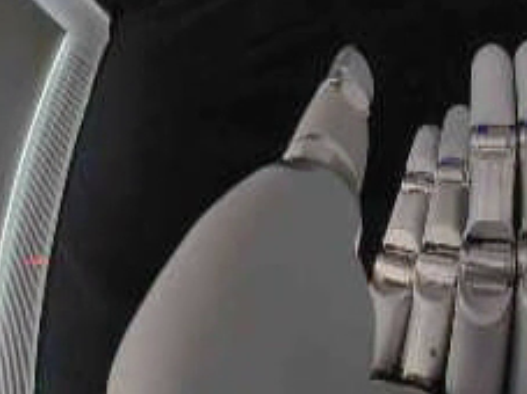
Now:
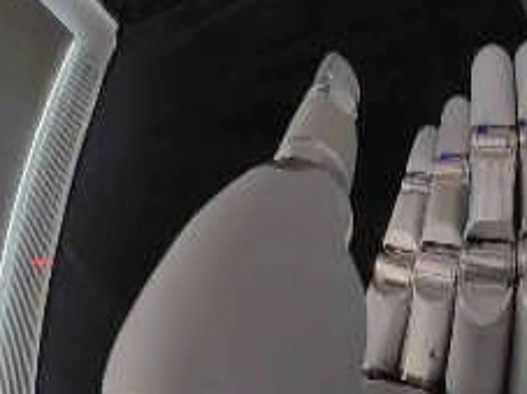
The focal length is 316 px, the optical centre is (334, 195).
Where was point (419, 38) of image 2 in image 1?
[418, 25]
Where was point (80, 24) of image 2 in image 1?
[72, 19]
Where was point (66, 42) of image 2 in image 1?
[58, 39]
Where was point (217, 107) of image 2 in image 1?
[211, 100]
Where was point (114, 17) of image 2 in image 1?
[107, 11]
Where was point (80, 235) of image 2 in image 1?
[75, 233]
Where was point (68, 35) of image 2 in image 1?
[60, 32]
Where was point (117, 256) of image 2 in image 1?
[112, 254]
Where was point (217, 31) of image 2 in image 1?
[210, 22]
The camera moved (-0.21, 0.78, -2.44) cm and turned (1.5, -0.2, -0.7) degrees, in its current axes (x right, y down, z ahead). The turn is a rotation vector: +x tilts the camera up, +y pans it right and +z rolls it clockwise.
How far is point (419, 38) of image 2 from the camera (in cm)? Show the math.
Same point in image 1: (418, 25)
Lens distortion: too large to triangulate
Estimated depth ≈ 77.4 cm
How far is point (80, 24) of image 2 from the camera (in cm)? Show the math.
Same point in image 1: (72, 19)
Lens distortion: too large to triangulate
Estimated depth ≈ 145.4 cm
